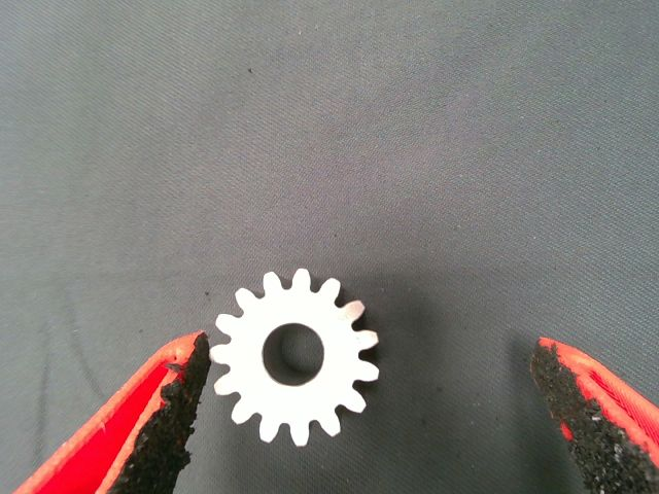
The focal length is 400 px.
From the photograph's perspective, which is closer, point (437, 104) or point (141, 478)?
point (141, 478)

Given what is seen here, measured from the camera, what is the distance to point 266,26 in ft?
0.465

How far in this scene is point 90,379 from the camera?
0.128m

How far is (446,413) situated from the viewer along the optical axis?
0.389ft

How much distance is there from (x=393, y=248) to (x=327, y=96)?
0.186 ft

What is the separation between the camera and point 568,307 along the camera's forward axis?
4.75 inches

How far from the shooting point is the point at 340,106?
5.32 inches

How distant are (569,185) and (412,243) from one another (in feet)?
0.175

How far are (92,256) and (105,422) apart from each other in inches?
3.38

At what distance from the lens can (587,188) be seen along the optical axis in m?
0.126

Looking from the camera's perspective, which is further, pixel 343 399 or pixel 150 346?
pixel 150 346

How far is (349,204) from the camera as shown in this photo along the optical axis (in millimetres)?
130

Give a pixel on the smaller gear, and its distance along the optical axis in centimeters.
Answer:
[295,355], 12.4 centimeters

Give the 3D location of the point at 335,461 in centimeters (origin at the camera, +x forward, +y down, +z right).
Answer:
(11.9, 6.2, 0.0)

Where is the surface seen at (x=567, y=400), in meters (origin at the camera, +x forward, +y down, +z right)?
(0.083, 0.031, 0.048)

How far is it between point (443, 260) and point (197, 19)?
0.401ft

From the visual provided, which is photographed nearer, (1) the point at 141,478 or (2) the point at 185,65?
(1) the point at 141,478

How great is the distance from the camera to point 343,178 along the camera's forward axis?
13.1 cm
